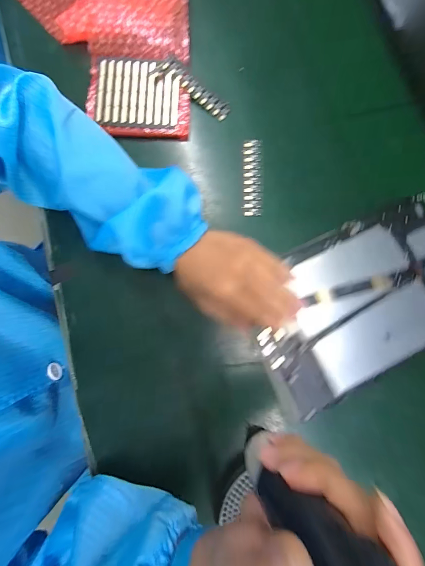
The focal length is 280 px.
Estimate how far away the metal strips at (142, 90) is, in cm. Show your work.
Endpoints: (96, 93), (179, 93)
Real size ≈ 10.3 cm
Size in pixels = 179 - 96 = 83 px
Distance from the camera = focal length · real size / size in pixels = 280 · 10.3 / 83 = 34.7 cm
